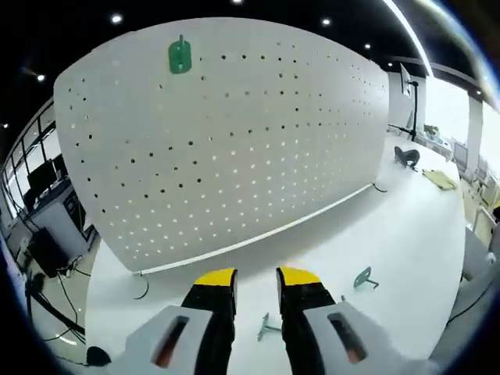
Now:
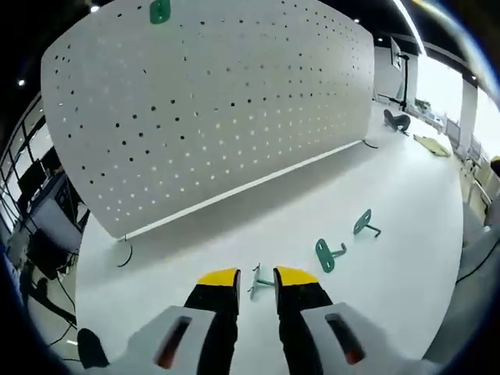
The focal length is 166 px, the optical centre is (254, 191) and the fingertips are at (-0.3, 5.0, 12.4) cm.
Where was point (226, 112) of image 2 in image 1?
[243, 159]
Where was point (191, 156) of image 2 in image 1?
[206, 198]
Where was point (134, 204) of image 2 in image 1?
[147, 237]
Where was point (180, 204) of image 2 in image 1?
[194, 244]
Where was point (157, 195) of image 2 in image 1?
[170, 232]
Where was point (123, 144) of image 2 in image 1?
[139, 181]
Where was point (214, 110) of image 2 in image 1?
[230, 155]
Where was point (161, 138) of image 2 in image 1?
[177, 179]
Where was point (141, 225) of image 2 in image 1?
[156, 263]
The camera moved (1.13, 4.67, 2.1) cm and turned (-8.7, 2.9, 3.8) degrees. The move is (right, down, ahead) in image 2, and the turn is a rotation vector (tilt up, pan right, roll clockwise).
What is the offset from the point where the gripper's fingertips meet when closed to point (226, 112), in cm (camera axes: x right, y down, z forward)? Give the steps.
Same point in image 1: (243, 159)
Lens distortion: too large to triangulate
Depth by eye ≈ 20.7 cm
Right of the camera ≈ -3.7 cm
Down from the camera ≈ -10.8 cm
From the fingertips = (right, down, depth) - fingertips = (-3.7, -10.8, 20.7) - (-0.3, 5.0, 12.4) = (-3.4, -15.8, 8.3) cm
Is that point where the fingertips would close? no
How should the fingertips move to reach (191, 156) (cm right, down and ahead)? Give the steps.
Same point in image 1: (206, 198)
Lens distortion: too large to triangulate
Depth by eye ≈ 21.8 cm
Right of the camera ≈ -8.9 cm
Down from the camera ≈ -4.9 cm
From the fingertips = (right, down, depth) - fingertips = (-8.9, -4.9, 21.8) - (-0.3, 5.0, 12.4) = (-8.6, -9.9, 9.4) cm
Is that point where the fingertips would close? no
